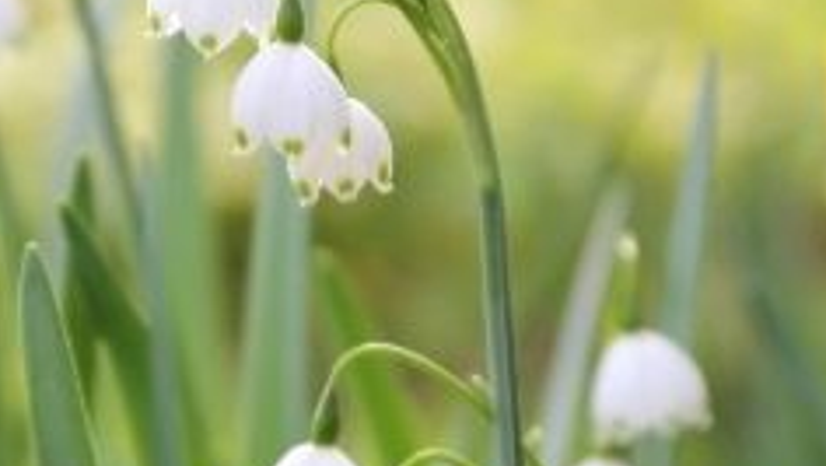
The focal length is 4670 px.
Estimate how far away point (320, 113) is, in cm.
66.8
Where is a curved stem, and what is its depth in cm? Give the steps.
Pixel: (411, 362)
Endpoints: (330, 369), (488, 394)
Span in pixels = √((488 − 330)² + (394 − 369)²) = 160 px
Real span ≈ 2.5 cm
Distance from the camera = focal length × real span ÷ span in pixels = 4670 × 2.5 ÷ 160 = 73.0 cm
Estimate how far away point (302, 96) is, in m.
0.667
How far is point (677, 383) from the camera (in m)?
0.787
